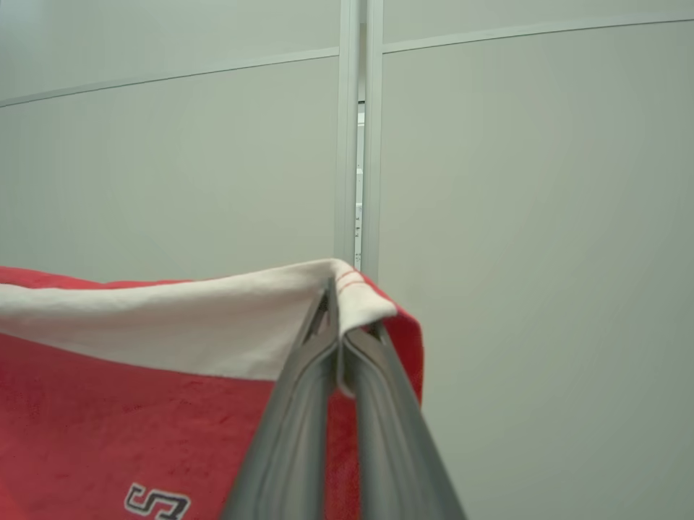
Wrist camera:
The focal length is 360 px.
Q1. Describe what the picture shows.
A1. A gripper pinches the edge of a piece of fabric and holds it up in front of tall, plain panels.

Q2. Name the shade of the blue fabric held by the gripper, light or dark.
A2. The fabric is red and white, not blue.

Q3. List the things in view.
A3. A gripper's two fingers, a piece of cloth with a printed character, and pale wall panels with vertical strips and a narrow gap between them are in view.

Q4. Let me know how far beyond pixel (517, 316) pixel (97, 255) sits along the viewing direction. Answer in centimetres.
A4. 12.3

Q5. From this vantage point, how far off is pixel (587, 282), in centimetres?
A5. 46.2

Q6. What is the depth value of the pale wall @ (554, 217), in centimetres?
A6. 47.8

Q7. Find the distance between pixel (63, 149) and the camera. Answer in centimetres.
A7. 61.7

